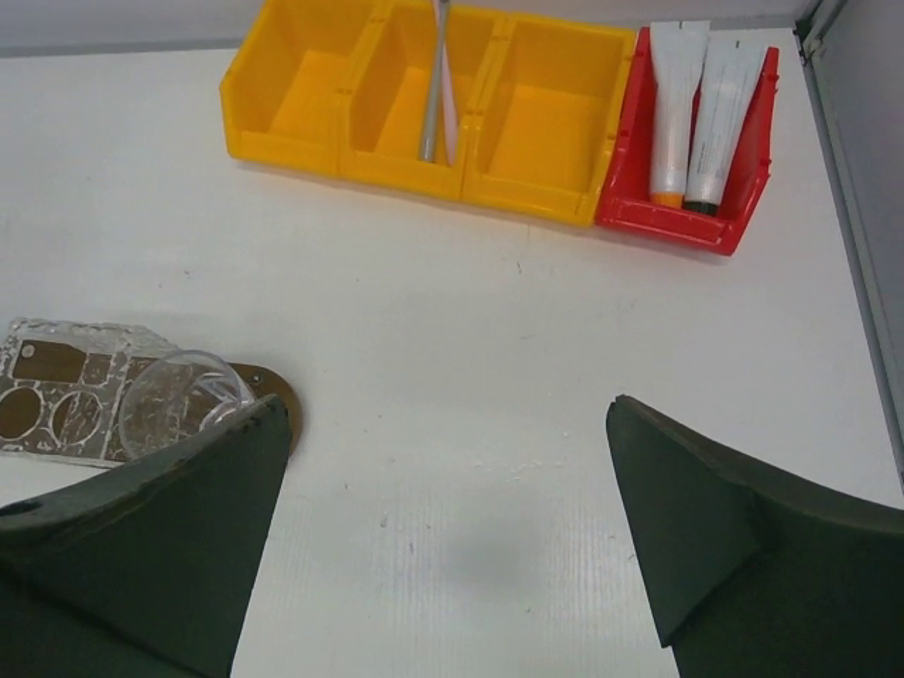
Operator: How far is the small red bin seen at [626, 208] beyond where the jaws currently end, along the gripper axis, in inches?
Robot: approx. 12.0 inches
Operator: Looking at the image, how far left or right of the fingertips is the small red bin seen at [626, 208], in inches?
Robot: right: 5.8 inches
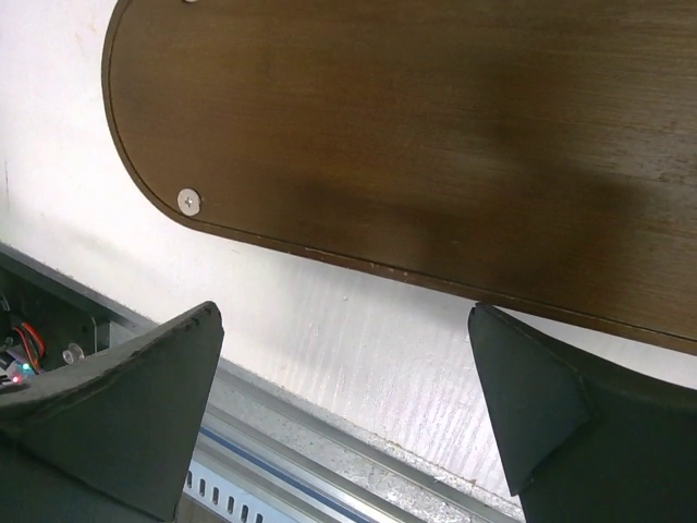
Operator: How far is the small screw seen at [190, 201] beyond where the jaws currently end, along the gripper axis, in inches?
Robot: approx. 2.6 inches
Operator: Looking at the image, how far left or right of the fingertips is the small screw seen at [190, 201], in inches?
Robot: left: 2.9 inches
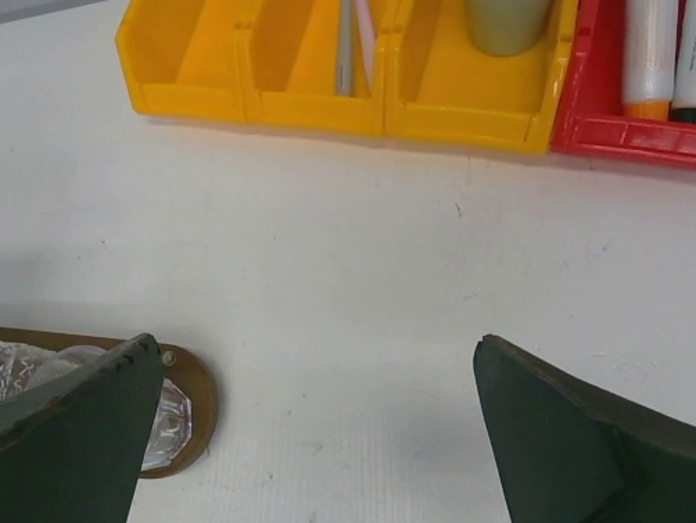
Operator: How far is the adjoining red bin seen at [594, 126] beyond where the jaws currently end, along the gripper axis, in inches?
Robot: approx. 9.0 inches
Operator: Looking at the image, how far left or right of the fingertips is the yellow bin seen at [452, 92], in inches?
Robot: right: 4.2 inches
